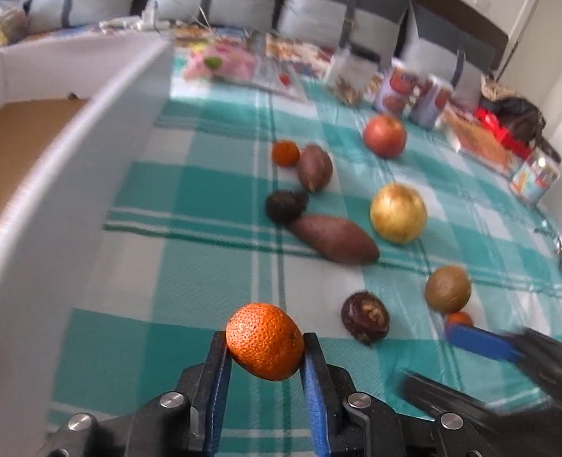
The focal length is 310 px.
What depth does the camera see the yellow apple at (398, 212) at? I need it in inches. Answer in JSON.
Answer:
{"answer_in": 11.5}
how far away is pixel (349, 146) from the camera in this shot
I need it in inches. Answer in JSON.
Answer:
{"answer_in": 17.4}
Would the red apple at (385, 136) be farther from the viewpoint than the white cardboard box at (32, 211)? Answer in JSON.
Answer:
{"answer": true}
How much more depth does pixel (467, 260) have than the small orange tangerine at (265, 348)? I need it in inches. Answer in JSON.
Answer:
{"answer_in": 9.9}
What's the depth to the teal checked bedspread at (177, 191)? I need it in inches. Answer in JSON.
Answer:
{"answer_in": 11.4}
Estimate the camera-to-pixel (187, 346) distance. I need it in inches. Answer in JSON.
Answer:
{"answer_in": 7.7}
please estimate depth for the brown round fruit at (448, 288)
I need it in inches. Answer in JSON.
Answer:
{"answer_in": 10.2}
